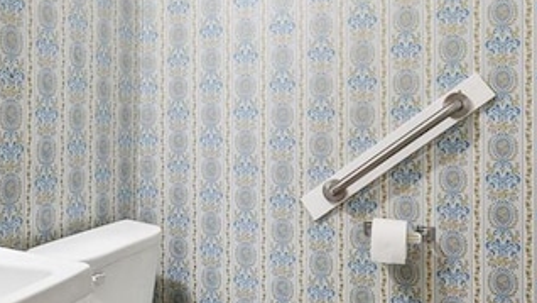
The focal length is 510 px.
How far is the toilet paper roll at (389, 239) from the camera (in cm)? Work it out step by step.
Endpoints: (389, 218), (389, 265)
Real size ~ 13.8 cm
Size in pixels = 265 - 218 = 47 px
Depth = focal length * real size / size in pixels = 510 * 13.8 / 47 = 149.7 cm
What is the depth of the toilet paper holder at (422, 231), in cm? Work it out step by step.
Endpoints: (362, 228), (436, 235)
Real size ~ 22.9 cm
Size in pixels = sqrt((436 - 362)**2 + (235 - 228)**2) = 74 px
Depth = focal length * real size / size in pixels = 510 * 22.9 / 74 = 157.8 cm
